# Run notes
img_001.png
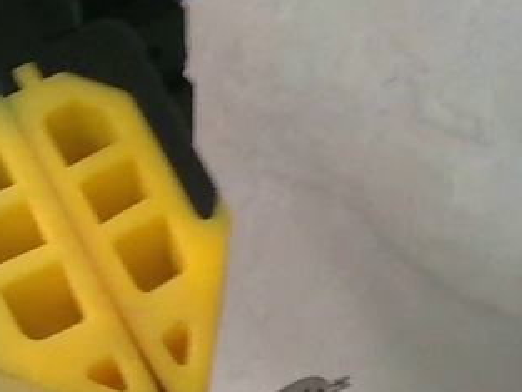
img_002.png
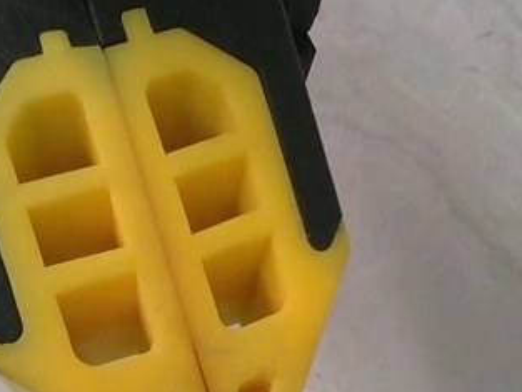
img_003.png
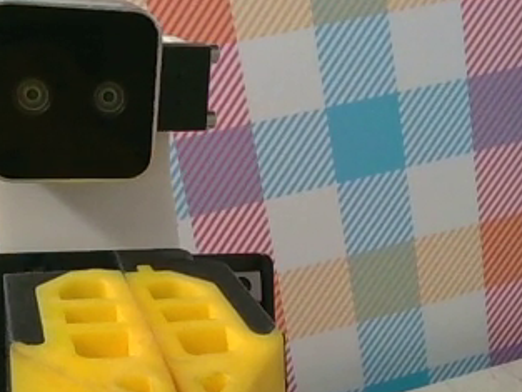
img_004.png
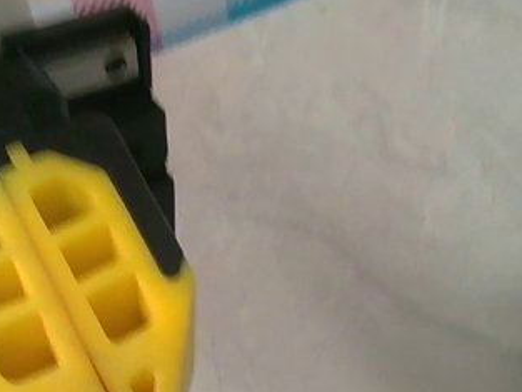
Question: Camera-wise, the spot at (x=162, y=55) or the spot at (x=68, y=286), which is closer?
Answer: The spot at (x=68, y=286).

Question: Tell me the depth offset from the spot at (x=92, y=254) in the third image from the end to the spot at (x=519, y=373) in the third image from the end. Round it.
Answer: Approximately 0.27 metres.

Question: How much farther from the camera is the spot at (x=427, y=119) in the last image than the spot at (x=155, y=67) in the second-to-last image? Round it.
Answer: 0.44 metres.

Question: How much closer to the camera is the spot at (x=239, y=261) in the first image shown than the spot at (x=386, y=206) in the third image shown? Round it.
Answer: 0.34 metres.

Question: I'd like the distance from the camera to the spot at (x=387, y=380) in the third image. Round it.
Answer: Approximately 0.83 metres.

